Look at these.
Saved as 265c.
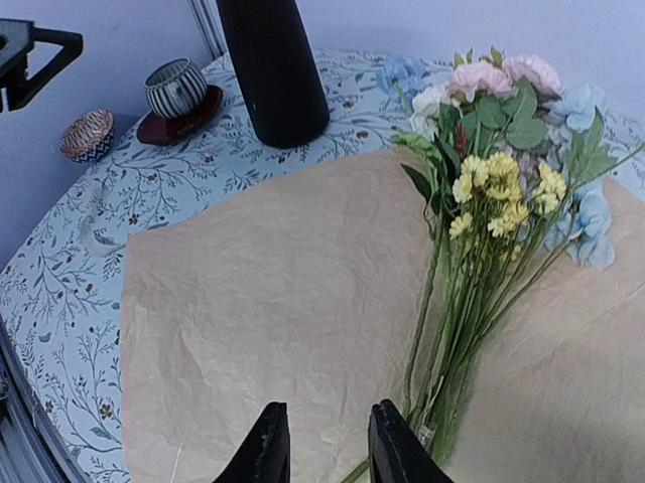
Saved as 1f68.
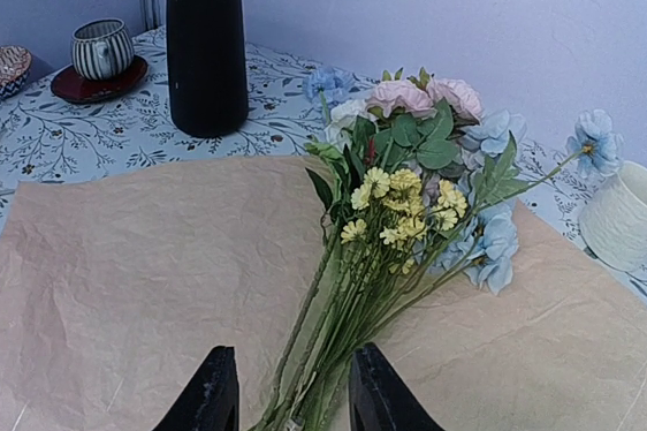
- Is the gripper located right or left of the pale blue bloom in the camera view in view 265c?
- left
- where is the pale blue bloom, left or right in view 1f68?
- right
